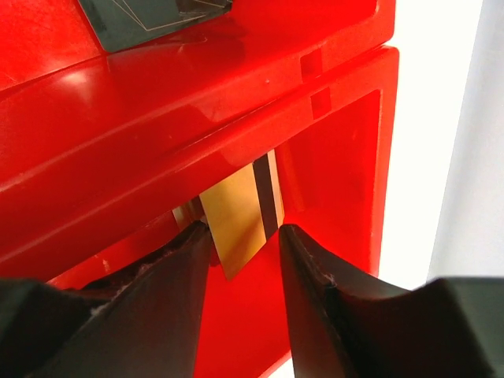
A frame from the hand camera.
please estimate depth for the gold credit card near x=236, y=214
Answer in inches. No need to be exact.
The camera is 5 inches from the gold credit card near x=236, y=214.
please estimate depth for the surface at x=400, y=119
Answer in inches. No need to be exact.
The camera is 10 inches from the surface at x=400, y=119.
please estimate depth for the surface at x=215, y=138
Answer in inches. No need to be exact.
The camera is 3 inches from the surface at x=215, y=138.
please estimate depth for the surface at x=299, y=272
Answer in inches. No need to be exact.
The camera is 3 inches from the surface at x=299, y=272.
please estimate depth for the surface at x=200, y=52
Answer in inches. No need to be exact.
The camera is 4 inches from the surface at x=200, y=52.
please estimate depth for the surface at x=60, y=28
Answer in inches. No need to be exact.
The camera is 4 inches from the surface at x=60, y=28.
